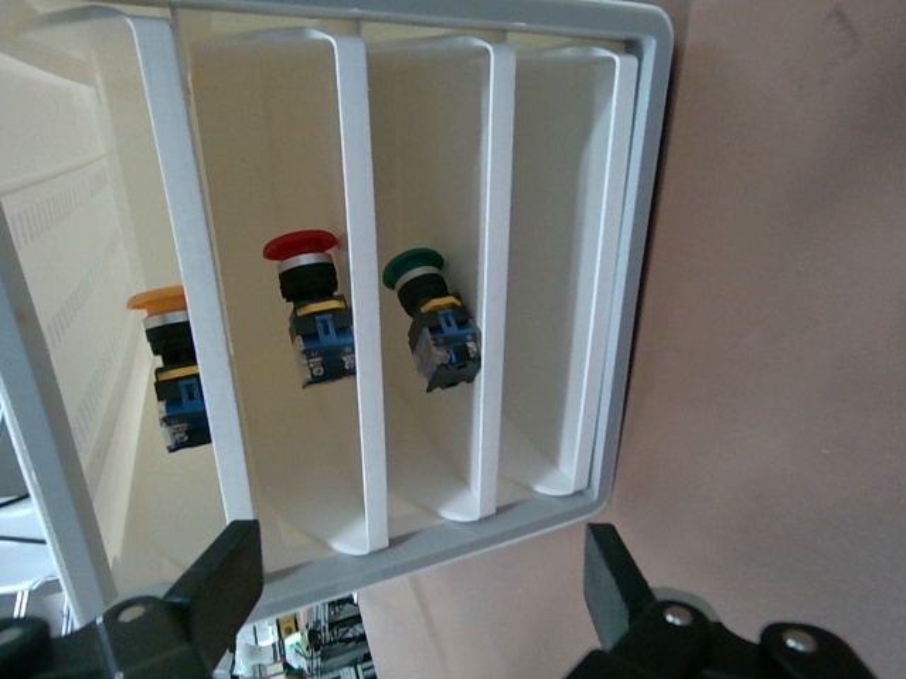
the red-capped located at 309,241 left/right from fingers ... 65 mm to the left
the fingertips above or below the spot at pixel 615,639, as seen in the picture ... above
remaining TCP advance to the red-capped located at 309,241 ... 124 mm
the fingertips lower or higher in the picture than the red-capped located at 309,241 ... lower
